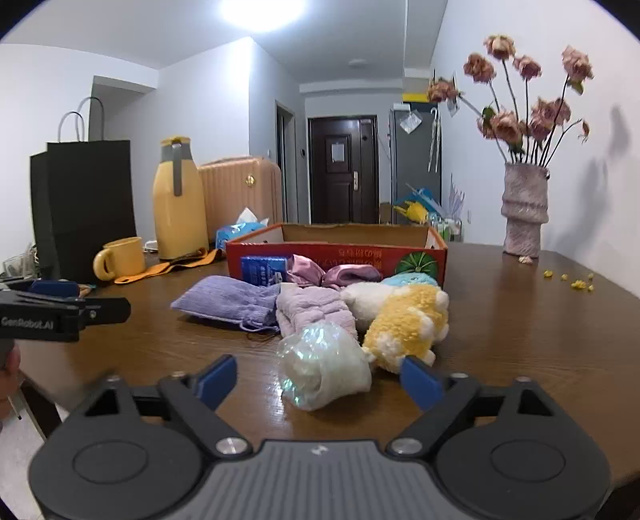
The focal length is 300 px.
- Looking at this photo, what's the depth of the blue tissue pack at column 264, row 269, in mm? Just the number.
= 414
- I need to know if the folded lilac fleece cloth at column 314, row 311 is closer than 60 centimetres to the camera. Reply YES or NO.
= YES
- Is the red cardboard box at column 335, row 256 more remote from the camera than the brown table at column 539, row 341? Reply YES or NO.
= YES
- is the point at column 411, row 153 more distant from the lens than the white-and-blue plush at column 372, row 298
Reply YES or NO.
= YES
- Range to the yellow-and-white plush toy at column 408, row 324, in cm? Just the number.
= 23
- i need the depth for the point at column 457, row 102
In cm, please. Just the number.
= 185
